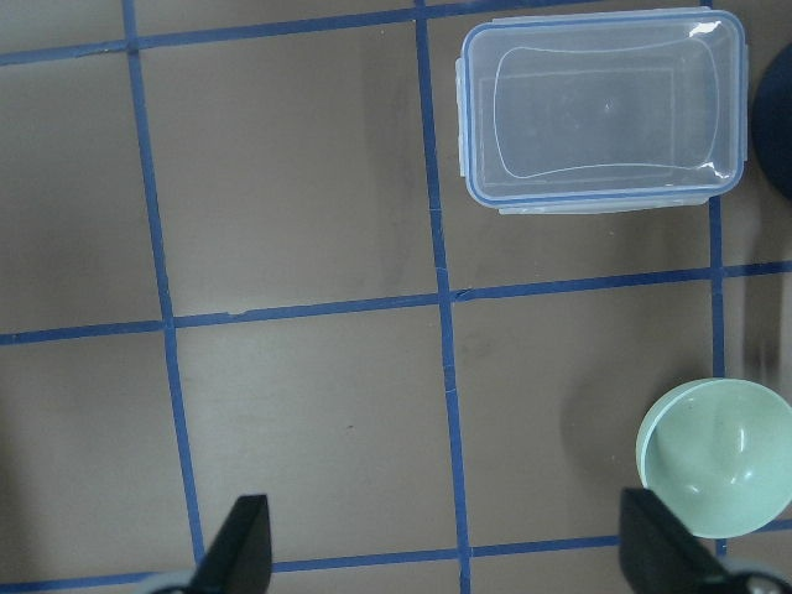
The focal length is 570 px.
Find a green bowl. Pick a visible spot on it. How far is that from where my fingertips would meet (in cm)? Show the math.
Where the fingertips would meet: at (441, 505), depth ≈ 16.0 cm
Green bowl: at (713, 446), depth ≈ 51.2 cm
Ahead = object depth - fingertip depth = 51.2 - 16.0 = 35.2 cm
Right of the fingertips ≈ 27.0 cm
Down from the fingertips ≈ 7.4 cm
Straight-line distance = sqrt(ahead^2 + right^2 + down^2) = sqrt(35.2^2 + 27.0^2 + 7.4^2) = 45.0 cm
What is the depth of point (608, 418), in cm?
51.4
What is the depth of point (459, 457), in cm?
52.0
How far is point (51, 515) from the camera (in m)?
0.53
